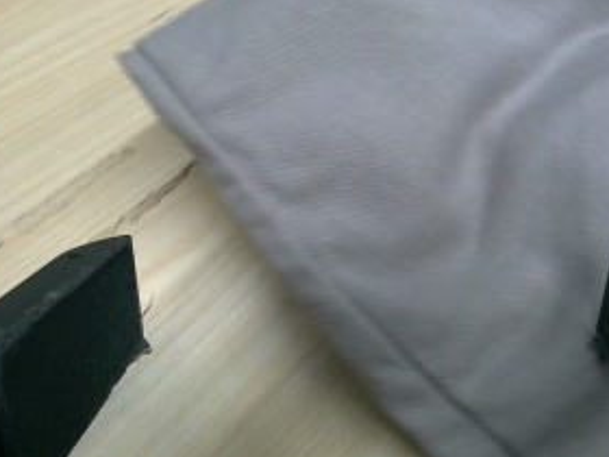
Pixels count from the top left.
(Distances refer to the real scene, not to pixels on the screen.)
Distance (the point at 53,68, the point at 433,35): 15.5 centimeters.
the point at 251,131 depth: 14.2 centimeters.
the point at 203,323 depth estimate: 13.6 centimeters.
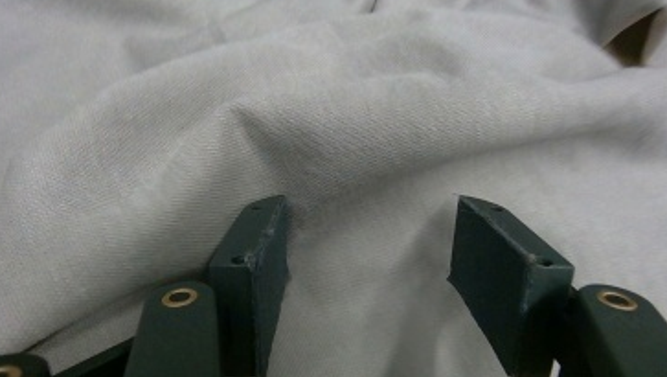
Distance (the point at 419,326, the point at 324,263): 3.7 centimeters.
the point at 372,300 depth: 11.0 centimeters.
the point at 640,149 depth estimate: 12.8 centimeters.
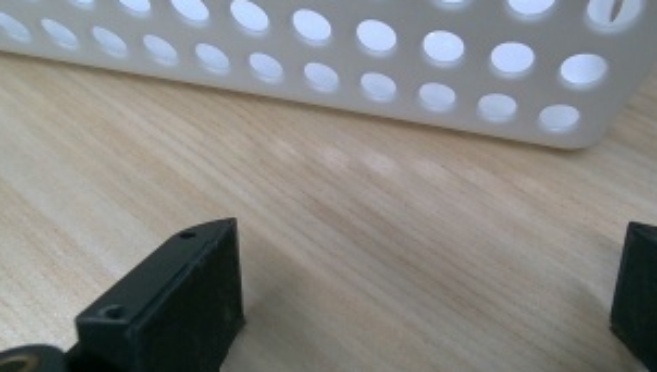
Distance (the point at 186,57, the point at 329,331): 8.1 centimeters.
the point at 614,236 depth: 10.6 centimeters.
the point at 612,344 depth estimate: 9.4 centimeters.
